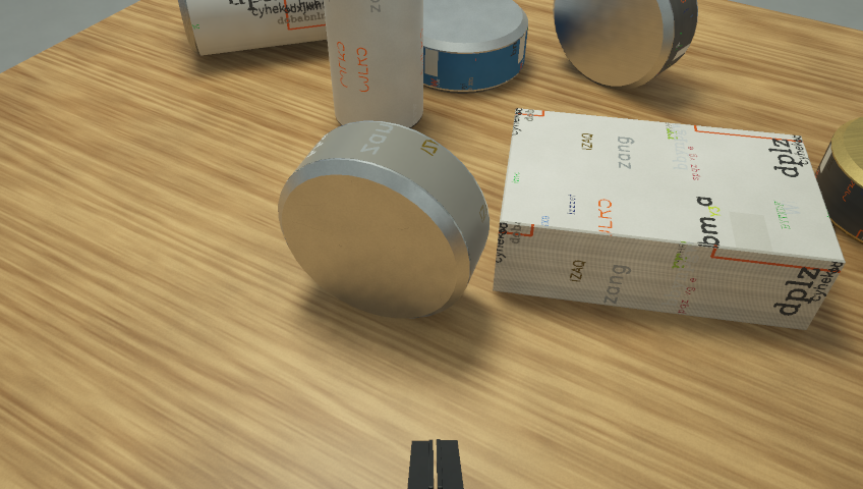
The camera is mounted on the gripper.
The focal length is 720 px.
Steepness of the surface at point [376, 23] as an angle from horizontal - 90°
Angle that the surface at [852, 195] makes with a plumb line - 0°
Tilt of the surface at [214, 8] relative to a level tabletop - 79°
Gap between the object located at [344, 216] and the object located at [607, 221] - 0.5 centimetres
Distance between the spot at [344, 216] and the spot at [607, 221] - 11.0 centimetres
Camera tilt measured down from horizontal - 44°
